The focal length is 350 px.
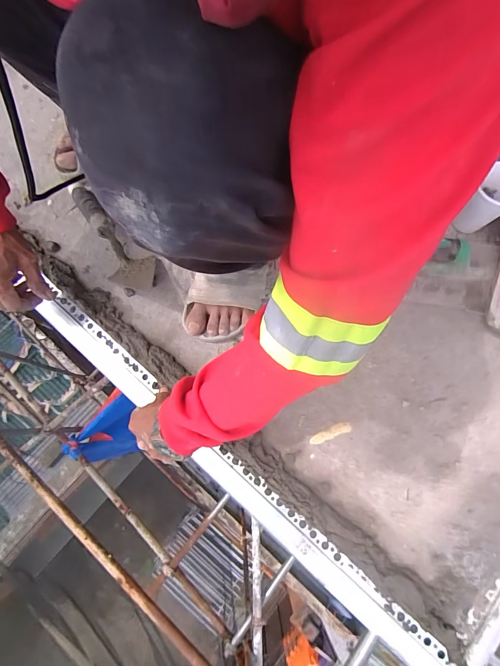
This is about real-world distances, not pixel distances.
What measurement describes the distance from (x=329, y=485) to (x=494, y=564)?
0.225 meters

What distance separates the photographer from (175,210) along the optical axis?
0.575 ft

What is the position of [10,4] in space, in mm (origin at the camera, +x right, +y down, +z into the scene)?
(-224, -308, 323)

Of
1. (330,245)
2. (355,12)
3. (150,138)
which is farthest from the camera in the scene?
(330,245)

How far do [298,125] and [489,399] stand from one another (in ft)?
1.682

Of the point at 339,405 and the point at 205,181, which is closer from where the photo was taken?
the point at 205,181

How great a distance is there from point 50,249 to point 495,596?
31.65 inches

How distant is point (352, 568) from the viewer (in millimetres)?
442

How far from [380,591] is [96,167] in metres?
0.540

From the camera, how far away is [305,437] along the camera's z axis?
49.7cm

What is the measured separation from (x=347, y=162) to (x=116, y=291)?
0.469 metres

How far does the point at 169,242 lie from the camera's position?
0.646 feet

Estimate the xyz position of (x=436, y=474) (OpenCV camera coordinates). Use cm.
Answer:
(26.1, 19.9, 48.4)

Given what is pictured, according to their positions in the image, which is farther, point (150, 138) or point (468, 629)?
point (468, 629)

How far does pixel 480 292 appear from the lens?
53.8cm

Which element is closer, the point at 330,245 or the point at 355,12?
the point at 355,12

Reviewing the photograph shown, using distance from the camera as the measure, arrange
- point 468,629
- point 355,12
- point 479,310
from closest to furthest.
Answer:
point 355,12, point 468,629, point 479,310

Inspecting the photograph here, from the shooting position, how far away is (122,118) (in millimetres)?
151

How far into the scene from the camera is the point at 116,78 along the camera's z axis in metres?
0.146

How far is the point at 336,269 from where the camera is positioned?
7.59 inches

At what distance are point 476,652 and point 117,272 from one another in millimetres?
697

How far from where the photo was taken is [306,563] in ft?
1.475

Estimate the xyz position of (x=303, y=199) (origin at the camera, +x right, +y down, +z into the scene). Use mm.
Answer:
(29, -72, 187)
